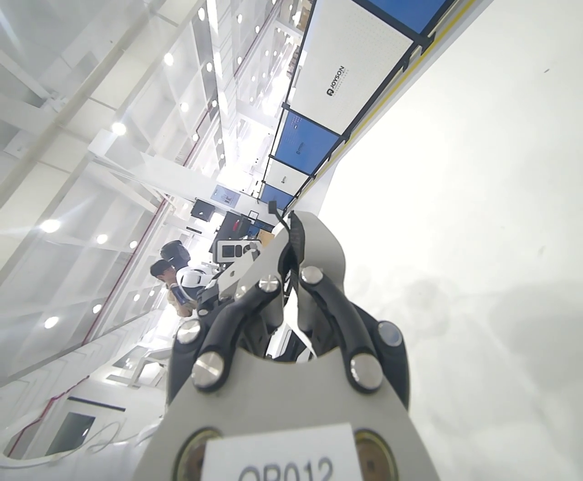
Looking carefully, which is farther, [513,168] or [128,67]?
[128,67]

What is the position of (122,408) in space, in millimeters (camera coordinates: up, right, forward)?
(-3435, -3415, 3793)

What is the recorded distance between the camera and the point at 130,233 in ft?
15.119

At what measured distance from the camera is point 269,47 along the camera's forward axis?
5151mm

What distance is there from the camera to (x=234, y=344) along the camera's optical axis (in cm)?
6.8

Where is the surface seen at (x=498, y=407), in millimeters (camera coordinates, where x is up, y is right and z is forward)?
(-117, 126, 130)

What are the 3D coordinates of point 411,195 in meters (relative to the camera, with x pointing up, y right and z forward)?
(0.045, 0.159, 0.297)

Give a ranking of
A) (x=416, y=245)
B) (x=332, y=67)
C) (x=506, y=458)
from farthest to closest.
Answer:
(x=332, y=67) > (x=416, y=245) > (x=506, y=458)

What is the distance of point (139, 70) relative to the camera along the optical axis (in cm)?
320.0

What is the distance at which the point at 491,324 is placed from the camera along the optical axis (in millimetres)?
153

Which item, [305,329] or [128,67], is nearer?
[305,329]

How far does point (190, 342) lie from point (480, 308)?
0.207 metres

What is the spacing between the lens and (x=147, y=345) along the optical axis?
5.015 meters

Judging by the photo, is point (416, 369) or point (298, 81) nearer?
point (416, 369)

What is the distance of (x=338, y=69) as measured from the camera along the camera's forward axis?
211.8 centimetres

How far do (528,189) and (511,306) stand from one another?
3.77 inches

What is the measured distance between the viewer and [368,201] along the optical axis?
0.415 m

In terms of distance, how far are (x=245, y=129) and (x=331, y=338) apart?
6.322m

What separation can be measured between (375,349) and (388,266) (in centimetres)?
23.8

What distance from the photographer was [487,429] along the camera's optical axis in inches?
5.15

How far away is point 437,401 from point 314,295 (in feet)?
0.570

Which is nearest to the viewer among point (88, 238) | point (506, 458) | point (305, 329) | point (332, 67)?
point (305, 329)

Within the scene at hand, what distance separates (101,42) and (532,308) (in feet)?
15.812
